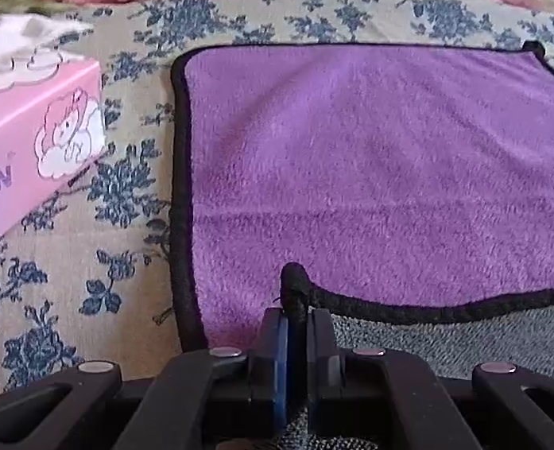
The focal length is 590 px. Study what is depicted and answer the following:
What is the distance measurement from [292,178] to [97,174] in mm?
87

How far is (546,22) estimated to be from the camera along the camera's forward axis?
468 millimetres

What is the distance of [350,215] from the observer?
238 mm

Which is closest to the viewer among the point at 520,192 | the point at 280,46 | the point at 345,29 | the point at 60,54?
the point at 60,54

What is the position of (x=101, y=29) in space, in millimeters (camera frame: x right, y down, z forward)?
(-123, -134, 383)

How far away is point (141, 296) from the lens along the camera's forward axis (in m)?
0.20

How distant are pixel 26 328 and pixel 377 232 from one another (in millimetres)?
136

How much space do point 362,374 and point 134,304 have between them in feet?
0.38

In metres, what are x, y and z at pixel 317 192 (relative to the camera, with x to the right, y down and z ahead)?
(0.017, -0.013, 0.248)

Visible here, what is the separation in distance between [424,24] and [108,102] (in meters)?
0.26

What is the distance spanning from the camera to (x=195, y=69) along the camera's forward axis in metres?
0.33

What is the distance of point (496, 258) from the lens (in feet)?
0.73

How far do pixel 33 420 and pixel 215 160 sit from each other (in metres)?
0.19

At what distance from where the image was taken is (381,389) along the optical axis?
0.316 ft

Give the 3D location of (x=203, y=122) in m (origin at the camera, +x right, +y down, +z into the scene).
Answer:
(-0.036, -0.050, 0.286)

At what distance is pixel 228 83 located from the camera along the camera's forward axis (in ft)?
1.05

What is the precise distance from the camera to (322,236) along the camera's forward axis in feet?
0.75

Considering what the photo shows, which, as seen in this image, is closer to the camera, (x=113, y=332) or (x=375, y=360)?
(x=375, y=360)

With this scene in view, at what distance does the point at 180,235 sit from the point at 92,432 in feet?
0.47

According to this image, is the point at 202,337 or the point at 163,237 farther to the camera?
the point at 163,237

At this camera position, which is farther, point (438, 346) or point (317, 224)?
point (317, 224)

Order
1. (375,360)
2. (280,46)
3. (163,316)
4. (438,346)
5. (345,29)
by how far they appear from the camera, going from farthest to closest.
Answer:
(345,29) → (280,46) → (163,316) → (438,346) → (375,360)

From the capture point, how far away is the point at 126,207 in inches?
9.40
